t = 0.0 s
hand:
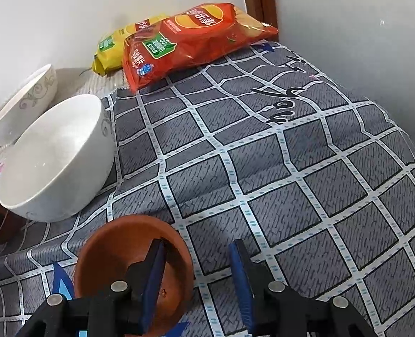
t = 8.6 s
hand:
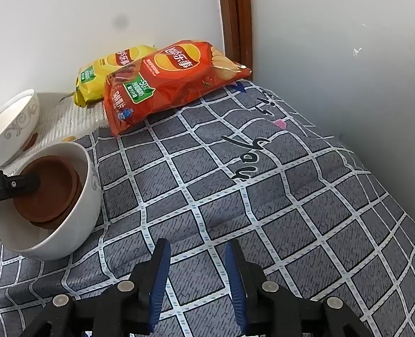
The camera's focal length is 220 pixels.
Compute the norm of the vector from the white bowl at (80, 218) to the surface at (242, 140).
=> I get 7.0 in.
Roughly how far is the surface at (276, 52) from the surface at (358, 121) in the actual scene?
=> About 8.8 in.
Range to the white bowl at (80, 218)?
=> About 5.6 in.
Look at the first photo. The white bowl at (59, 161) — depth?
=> Close to 7.2 in.
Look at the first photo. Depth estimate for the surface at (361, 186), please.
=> Roughly 4.9 in from the viewpoint.
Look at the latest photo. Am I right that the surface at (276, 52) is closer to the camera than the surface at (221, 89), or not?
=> no
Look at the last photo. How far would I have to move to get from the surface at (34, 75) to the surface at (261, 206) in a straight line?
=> My estimate is 20.1 in.
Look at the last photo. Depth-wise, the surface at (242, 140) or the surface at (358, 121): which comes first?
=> Closer: the surface at (242, 140)
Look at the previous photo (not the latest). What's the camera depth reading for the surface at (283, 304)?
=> Roughly 2.4 in from the viewpoint.
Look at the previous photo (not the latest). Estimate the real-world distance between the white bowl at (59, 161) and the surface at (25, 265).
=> They're about 4.3 in apart.
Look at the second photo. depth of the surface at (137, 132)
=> The depth is 10.8 in.
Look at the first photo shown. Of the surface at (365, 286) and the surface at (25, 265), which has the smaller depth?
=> The surface at (365, 286) is closest.
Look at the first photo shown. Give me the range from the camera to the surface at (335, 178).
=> The surface at (335, 178) sits about 5.3 in away.
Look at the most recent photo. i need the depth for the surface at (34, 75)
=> The surface at (34, 75) sits about 13.1 in away.
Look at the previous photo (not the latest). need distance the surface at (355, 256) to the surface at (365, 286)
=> I'd say 0.8 in.
